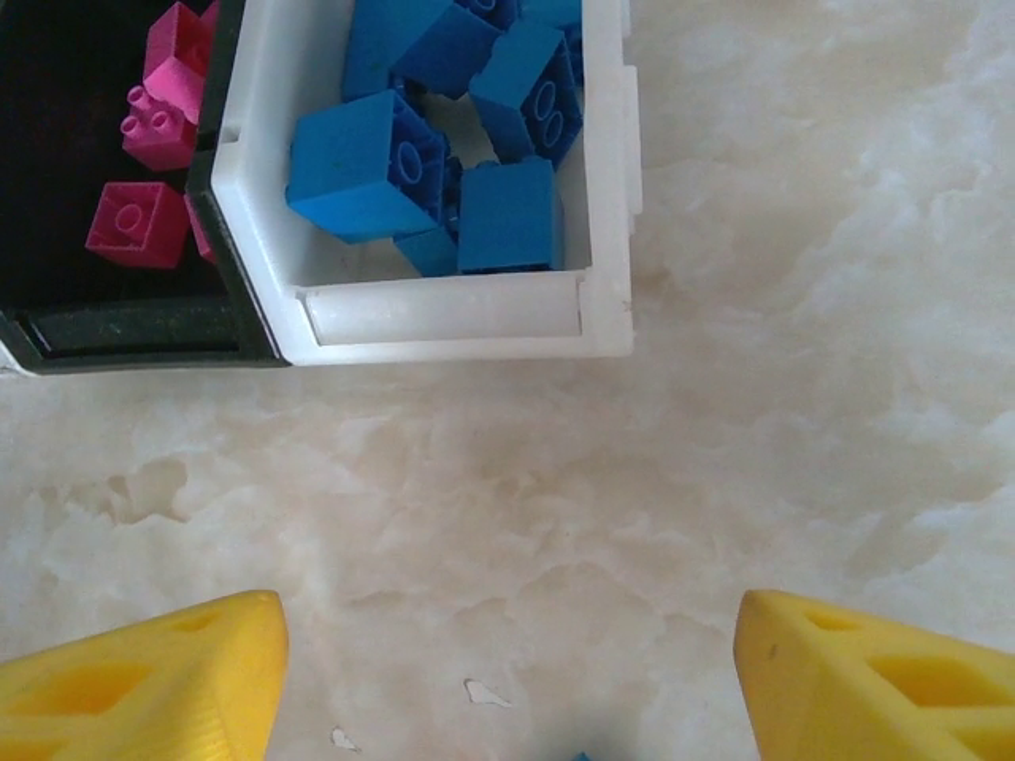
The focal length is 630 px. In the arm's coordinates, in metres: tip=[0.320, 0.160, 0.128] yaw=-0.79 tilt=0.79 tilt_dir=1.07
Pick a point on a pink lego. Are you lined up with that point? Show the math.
Pink lego: at (138, 225)
Where the gripper would land if it went straight down: (607, 598)
Error right in the picture ≈ -0.187 m
Error up in the picture ≈ 0.149 m
Picture right, in the arm's axes = (cos(yaw), sin(yaw)) = (cos(-0.79), sin(-0.79)) = (0.704, -0.710)
Picture up, in the arm's axes = (-sin(yaw), cos(yaw)) = (0.710, 0.704)
Move = error right × picture right + error up × picture up = -0.187 × (0.704, -0.710) + 0.149 × (0.710, 0.704) = (-0.026, 0.238) m
Target = tip + move = (0.320, 0.160) + (-0.026, 0.238) = (0.294, 0.398) m
Distance to move = √((-0.026)² + 0.238²) = 0.239 m
Lined up (within 0.02 m)? 0.239 ≥ 0.02, so no
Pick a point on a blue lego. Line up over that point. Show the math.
Blue lego: at (524, 94)
Where the gripper would land if it went straight down: (607, 598)
Error right in the picture ≈ -0.013 m
Error up in the picture ≈ 0.156 m
Picture right, in the arm's axes = (cos(yaw), sin(yaw)) = (cos(-0.79), sin(-0.79)) = (0.704, -0.710)
Picture up, in the arm's axes = (-sin(yaw), cos(yaw)) = (0.710, 0.704)
Move = error right × picture right + error up × picture up = -0.013 × (0.704, -0.710) + 0.156 × (0.710, 0.704) = (0.102, 0.119) m
Target = tip + move = (0.320, 0.160) + (0.102, 0.119) = (0.422, 0.279) m
Distance to move = √(0.102² + 0.119²) = 0.157 m
Already lined up (within 0.02 m)? 0.157 ≥ 0.02, so no
